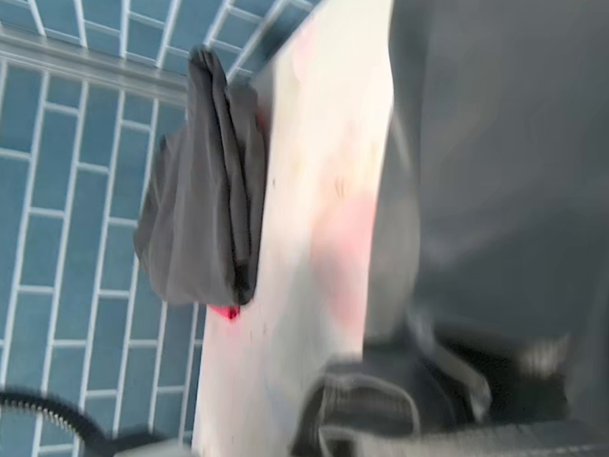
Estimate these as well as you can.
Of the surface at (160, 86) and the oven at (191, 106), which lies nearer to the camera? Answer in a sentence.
This photo doesn't show any oven.

